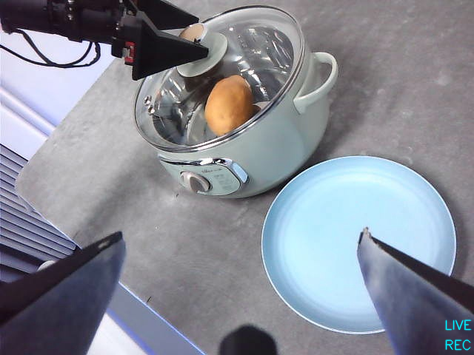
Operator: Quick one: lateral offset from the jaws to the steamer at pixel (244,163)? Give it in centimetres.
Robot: 0.3 cm to the right
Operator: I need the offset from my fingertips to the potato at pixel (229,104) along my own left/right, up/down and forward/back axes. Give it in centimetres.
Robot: 1.7 cm to the left, 0.3 cm up, 32.4 cm forward
